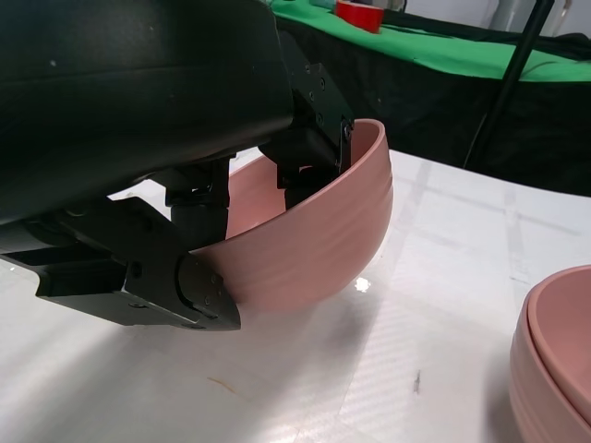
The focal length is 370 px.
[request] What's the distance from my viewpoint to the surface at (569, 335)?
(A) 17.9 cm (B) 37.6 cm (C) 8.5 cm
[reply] A
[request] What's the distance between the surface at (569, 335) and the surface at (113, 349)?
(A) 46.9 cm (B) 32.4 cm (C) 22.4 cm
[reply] C
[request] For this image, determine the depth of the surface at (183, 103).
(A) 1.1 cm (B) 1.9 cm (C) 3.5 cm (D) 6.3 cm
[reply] D
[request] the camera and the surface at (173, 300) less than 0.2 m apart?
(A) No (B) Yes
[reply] B
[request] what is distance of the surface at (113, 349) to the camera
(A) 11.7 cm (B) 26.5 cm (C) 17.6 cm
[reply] C
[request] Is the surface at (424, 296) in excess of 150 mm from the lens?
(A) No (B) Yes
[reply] B
